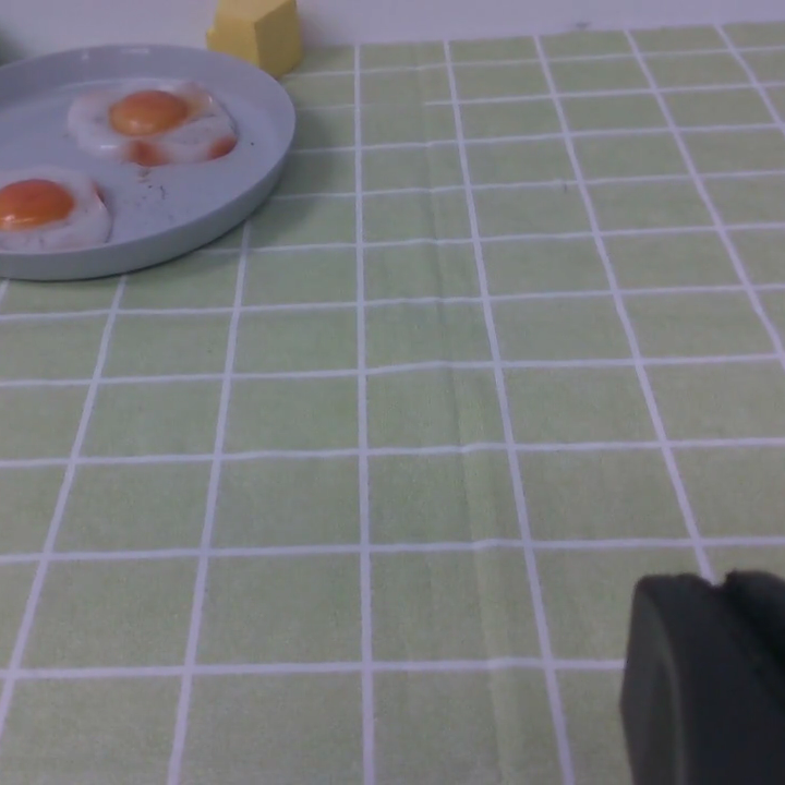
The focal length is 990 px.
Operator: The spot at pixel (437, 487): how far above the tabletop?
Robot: Its height is 0.0 in.
